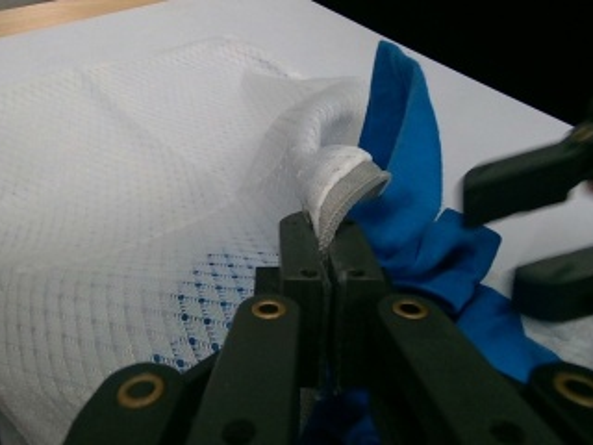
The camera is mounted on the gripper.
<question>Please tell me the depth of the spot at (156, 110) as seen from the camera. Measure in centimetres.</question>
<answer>roughly 28.3 centimeters</answer>
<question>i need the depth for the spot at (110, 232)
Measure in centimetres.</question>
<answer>roughly 20.9 centimeters</answer>
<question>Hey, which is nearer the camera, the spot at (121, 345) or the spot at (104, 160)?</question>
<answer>the spot at (121, 345)</answer>
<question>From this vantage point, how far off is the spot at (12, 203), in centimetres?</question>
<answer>roughly 21.0 centimeters</answer>
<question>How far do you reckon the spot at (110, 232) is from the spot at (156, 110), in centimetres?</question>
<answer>roughly 11.3 centimeters</answer>
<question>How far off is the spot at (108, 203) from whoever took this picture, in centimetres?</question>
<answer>roughly 22.2 centimeters</answer>
